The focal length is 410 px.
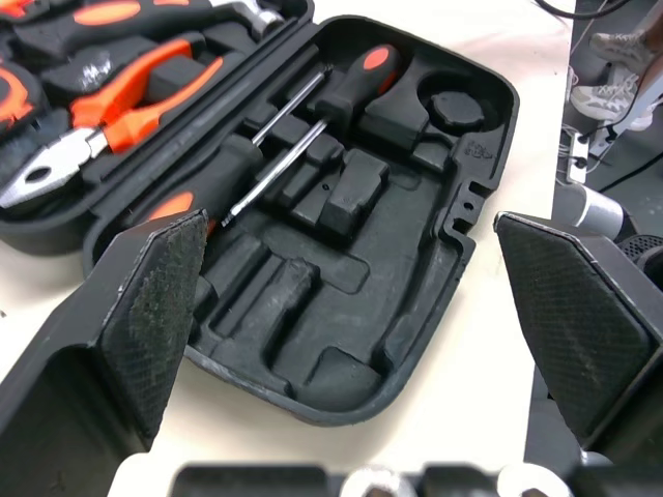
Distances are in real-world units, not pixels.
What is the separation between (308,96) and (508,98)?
0.420 feet

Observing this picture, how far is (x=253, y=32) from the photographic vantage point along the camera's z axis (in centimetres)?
27.3

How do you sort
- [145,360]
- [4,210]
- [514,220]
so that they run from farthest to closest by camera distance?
[4,210]
[514,220]
[145,360]

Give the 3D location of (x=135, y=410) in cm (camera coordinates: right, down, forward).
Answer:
(-3.1, 2.6, 6.3)

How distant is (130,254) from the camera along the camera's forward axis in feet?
0.221

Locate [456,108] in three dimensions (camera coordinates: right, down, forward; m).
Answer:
(0.080, -0.090, 0.262)

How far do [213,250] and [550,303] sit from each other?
0.149 metres

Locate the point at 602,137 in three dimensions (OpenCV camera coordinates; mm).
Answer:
(919, -376, 1369)

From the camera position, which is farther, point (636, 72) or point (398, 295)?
point (636, 72)

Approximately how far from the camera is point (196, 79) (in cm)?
23.5

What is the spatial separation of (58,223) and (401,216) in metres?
0.165

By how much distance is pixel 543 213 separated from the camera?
0.879 ft

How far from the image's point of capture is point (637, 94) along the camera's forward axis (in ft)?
4.254

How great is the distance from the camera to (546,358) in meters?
0.079

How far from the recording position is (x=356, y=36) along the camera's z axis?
28.0cm

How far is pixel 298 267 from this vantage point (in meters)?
0.191

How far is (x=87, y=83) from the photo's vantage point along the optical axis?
21.7 centimetres

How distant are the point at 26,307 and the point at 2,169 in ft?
0.223

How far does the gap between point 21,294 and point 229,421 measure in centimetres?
11.5

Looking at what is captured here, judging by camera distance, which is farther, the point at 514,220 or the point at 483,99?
the point at 483,99

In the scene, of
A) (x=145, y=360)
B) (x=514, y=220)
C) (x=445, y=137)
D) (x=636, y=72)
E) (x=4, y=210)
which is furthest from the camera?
(x=636, y=72)

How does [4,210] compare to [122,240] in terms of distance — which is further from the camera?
[4,210]

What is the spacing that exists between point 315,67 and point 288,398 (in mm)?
210
